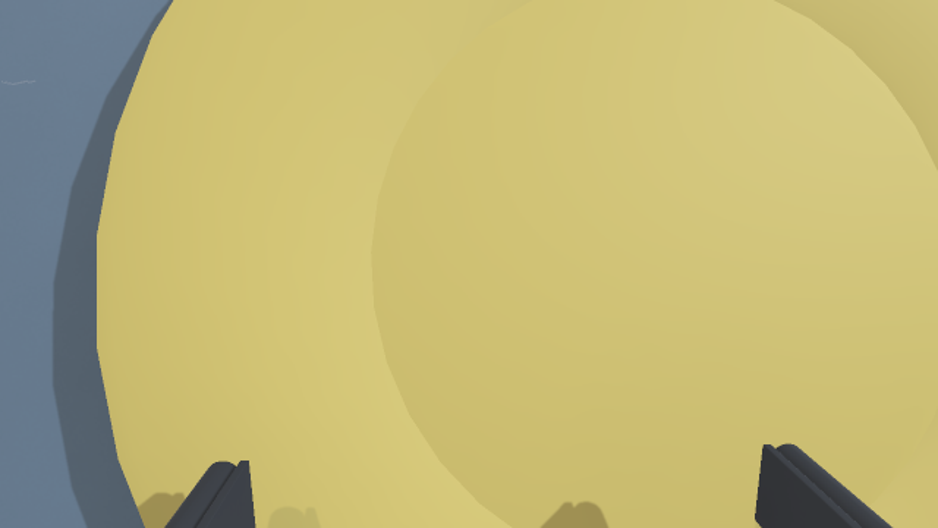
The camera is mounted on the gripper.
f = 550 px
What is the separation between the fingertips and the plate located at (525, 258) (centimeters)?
4.9 cm
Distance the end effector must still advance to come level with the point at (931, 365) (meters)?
0.032 m
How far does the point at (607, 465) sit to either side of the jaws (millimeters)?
24 mm right
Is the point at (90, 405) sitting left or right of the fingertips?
left
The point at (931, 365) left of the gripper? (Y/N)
N
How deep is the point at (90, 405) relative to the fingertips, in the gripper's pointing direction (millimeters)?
27 mm
